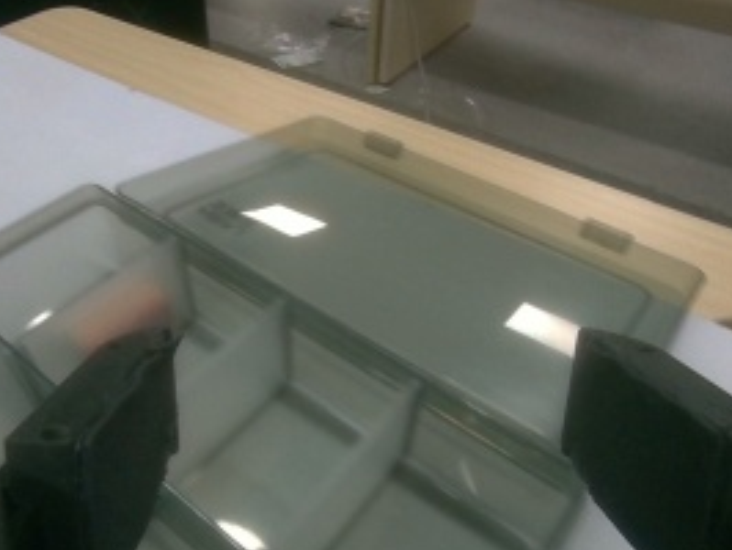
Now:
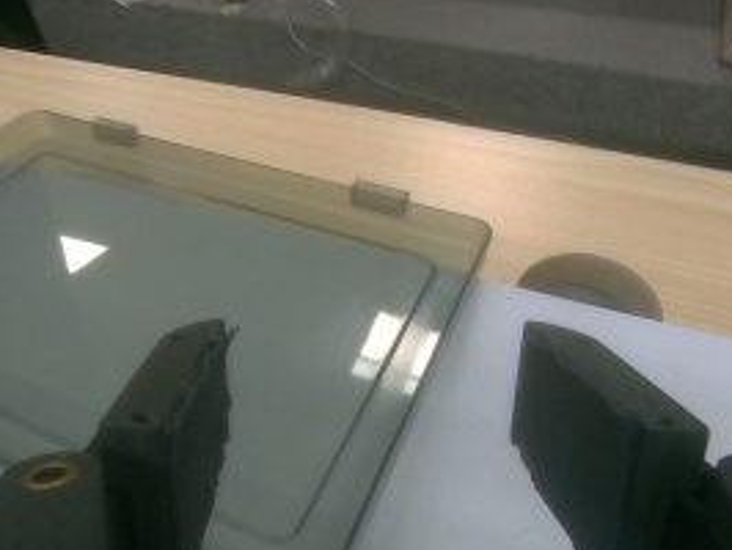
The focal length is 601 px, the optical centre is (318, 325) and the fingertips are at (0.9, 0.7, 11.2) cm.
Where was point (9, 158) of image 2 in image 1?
[293, 147]
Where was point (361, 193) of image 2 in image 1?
[593, 229]
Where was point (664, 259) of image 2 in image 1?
out of view
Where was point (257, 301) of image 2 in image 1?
[499, 289]
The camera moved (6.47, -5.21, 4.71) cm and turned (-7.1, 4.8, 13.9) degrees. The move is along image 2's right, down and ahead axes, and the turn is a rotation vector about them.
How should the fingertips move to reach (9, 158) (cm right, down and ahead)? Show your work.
Same point in image 1: (293, 147)
Lens distortion: small
Without the rotation = (293, 147) rotated by (7.1, -4.8, -13.9) degrees = (187, 79)
Shift in x = 187 - 9 = 178 px
Pixels from centre = 187 - 318 = -131 px
Depth = (focal length * move right - pixels from centre * move ahead) / shift = (601 * 6.47 - (-131) * 4.71) / 178 = (3888.47 - (-617.01)) / 178 = 4505.48 / 178 = 25.3 cm
Right of the camera = (x - centre x) * depth / focal length = (9 - 318) * 25.3 / 601 = -13.0 cm
Down from the camera = (y - centre y) * depth / focal length = (158 - 325) * 25.3 / 601 = -7.0 cm
Offset = (right, down, depth) - fingertips = (-13.0, -7.0, 25.3) - (0.9, 0.7, 11.2) = (-13.9, -7.7, 14.1) cm
Between the fingers? no
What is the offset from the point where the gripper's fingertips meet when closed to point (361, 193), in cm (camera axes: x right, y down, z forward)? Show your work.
Same point in image 1: (593, 229)
Lens distortion: small
Without the rotation = (593, 229) rotated by (7.1, -4.8, -13.9) degrees = (503, 98)
Shift in x = 503 - 361 = 142 px
Pixels from centre = 503 - 318 = 185 px
Depth = (focal length * move right - pixels from centre * move ahead) / shift = (601 * 6.47 - 185 * 4.71) / 142 = (3888.47 - 871.35) / 142 = 3017.12 / 142 = 21.2 cm
Right of the camera = (x - centre x) * depth / focal length = (361 - 318) * 21.2 / 601 = 1.5 cm
Down from the camera = (y - centre y) * depth / focal length = (193 - 325) * 21.2 / 601 = -4.7 cm
Offset = (right, down, depth) - fingertips = (1.5, -4.7, 21.2) - (0.9, 0.7, 11.2) = (0.6, -5.4, 10.0) cm
Between the fingers? no
